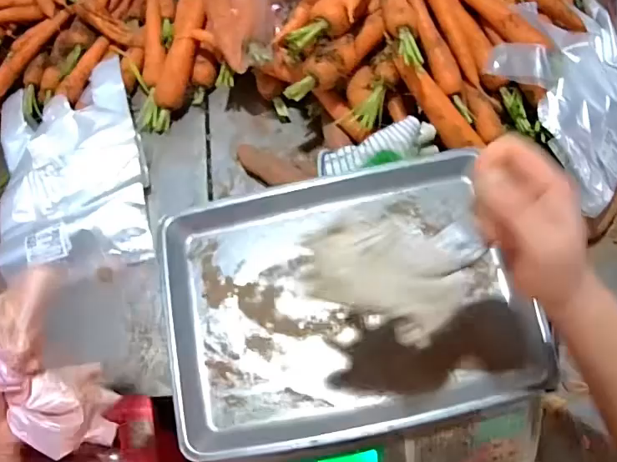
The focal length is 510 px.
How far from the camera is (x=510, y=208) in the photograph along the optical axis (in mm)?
266

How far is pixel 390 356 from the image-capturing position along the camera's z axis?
0.424m

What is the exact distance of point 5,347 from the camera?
0.968 ft

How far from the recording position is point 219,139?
0.680 metres

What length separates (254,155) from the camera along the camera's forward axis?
2.148 feet

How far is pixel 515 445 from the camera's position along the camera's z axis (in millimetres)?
450

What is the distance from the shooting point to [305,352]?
1.463 ft

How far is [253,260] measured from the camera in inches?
19.06

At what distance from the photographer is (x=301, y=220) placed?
49.6 cm
